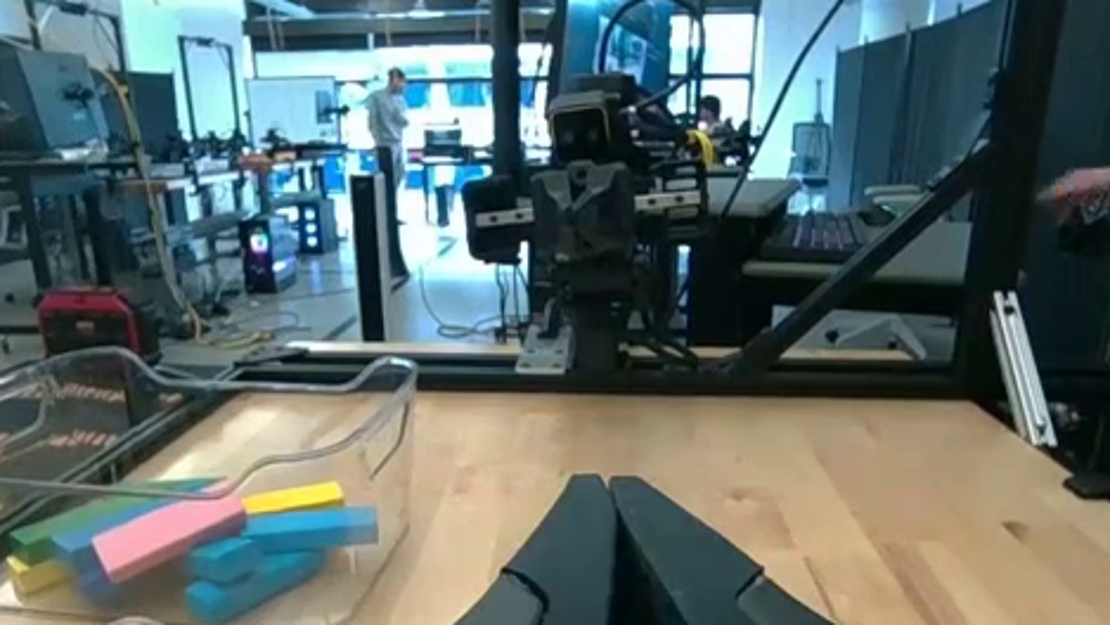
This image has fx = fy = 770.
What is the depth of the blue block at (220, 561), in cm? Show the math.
True size ≈ 3.7 cm
Edges: (188, 561), (259, 561)
Size in pixels = 259 - 188 = 71 px
Depth = focal length * true size / size in pixels = 770 * 3.7 / 71 = 40.1 cm
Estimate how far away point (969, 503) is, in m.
0.533
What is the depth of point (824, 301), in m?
0.726
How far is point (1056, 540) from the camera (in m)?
0.481
